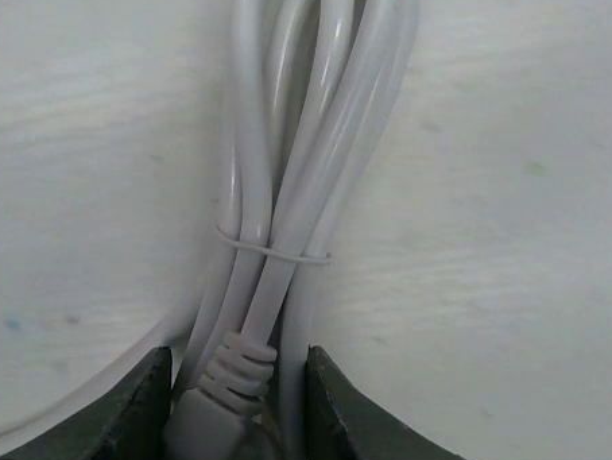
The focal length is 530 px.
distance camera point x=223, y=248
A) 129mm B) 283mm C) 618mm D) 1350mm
A

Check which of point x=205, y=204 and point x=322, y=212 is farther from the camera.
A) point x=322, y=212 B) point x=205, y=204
B

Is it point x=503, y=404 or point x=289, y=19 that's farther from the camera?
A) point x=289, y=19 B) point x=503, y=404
B

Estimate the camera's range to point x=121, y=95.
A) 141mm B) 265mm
A

